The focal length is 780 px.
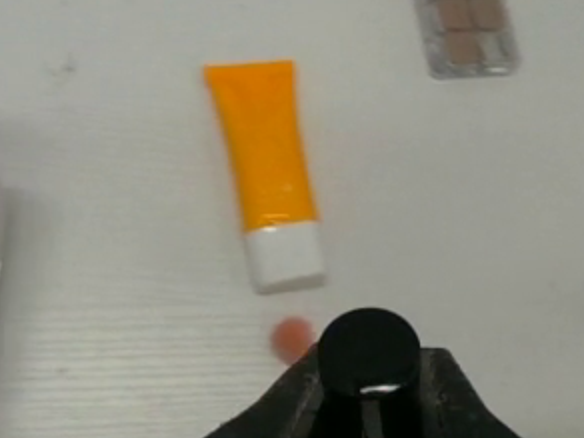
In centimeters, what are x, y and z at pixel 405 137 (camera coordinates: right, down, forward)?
(6.0, -4.3, 40.9)

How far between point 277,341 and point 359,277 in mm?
51

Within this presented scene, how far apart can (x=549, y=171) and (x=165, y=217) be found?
203mm

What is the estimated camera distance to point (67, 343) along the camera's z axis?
14.05 inches

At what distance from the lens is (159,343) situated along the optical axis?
361 millimetres

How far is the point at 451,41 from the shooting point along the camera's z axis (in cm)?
42.8

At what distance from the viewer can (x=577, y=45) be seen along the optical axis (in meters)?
0.44

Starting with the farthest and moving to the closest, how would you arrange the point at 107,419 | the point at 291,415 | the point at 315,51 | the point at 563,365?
the point at 315,51 > the point at 563,365 > the point at 107,419 > the point at 291,415

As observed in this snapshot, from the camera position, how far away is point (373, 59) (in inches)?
16.55

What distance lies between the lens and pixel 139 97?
0.40m

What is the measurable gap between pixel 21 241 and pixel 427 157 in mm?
198

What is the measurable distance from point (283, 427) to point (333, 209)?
294 mm

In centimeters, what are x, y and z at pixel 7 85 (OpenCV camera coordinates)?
(-13.0, -6.1, 39.0)

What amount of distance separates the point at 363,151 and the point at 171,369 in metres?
0.14

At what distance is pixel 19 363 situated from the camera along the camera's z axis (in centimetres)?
35.2

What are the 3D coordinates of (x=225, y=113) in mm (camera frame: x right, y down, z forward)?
(-31, -51, 392)

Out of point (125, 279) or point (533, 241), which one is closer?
point (125, 279)

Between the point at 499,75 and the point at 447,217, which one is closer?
the point at 447,217

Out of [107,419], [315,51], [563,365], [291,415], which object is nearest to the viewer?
[291,415]

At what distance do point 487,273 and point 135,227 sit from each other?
17.3 centimetres

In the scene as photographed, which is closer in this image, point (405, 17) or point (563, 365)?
point (563, 365)

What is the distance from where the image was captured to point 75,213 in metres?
0.38

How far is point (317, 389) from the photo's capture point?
11.6 centimetres
